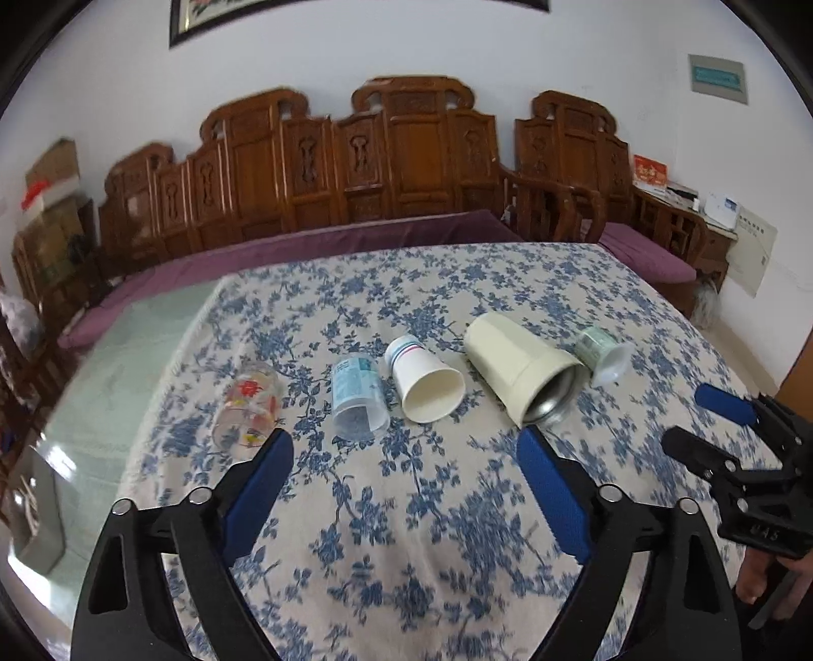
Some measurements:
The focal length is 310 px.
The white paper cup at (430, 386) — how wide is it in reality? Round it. The white paper cup at (430, 386) is roughly 6cm across.
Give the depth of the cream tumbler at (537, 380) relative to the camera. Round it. The camera sees the cream tumbler at (537, 380) at a depth of 26cm.
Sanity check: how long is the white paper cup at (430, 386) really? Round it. The object referred to as the white paper cup at (430, 386) is roughly 10cm long.
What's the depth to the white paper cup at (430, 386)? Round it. The estimated depth of the white paper cup at (430, 386) from the camera is 32cm.
